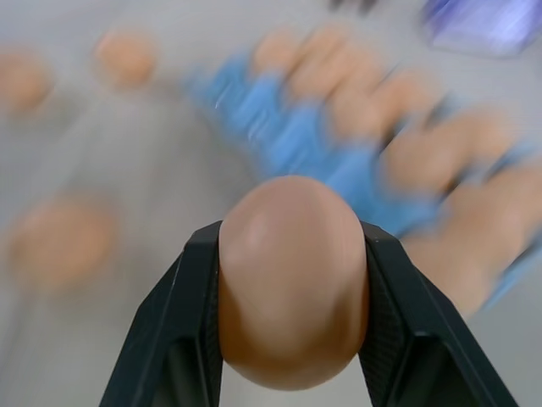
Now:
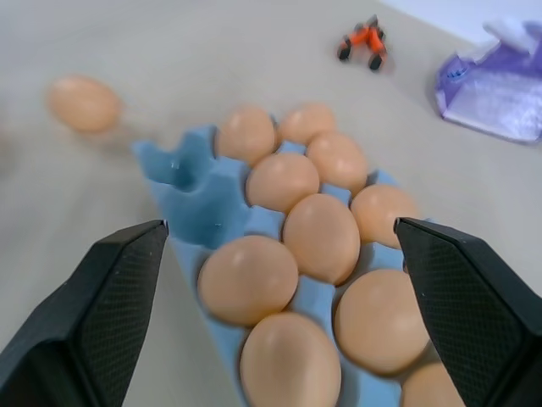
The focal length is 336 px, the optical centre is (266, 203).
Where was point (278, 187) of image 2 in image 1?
[308, 89]
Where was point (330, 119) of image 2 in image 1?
[339, 40]
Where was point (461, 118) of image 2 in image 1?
[450, 41]
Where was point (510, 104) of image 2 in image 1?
[492, 22]
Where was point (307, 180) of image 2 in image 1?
[332, 80]
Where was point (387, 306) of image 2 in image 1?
[414, 151]
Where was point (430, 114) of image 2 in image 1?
[421, 43]
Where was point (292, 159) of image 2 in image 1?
[317, 66]
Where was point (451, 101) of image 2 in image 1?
[439, 27]
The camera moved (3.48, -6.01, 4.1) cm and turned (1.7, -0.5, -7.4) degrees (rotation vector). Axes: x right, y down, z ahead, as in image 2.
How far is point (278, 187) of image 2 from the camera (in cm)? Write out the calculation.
Match in image 1: (308, 89)
Lens distortion: small
Corrected for the turn = (308, 89) rotated by (-1.7, 0.5, 7.4) degrees = (324, 106)
Parallax in y = 106 - 187 = -81 px
Pixels from centre = 106 - 203 = -97 px
Depth = (focal length * move down - pixels from centre * move ahead) / parallax = (336 * (-6.01) - (-97) * 4.1) / (-81) = (-2019.36 - (-397.7)) / (-81) = -1621.66 / (-81) = 20.0 cm
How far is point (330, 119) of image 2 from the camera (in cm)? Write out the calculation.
Match in image 1: (339, 40)
Lens distortion: small
Corrected for the turn = (339, 40) rotated by (-1.7, 0.5, 7.4) degrees = (361, 63)
Parallax in y = 63 - 119 = -56 px
Pixels from centre = 63 - 203 = -140 px
Depth = (focal length * move down - pixels from centre * move ahead) / parallax = (336 * (-6.01) - (-140) * 4.1) / (-56) = (-2019.36 - (-574)) / (-56) = -1445.36 / (-56) = 25.8 cm
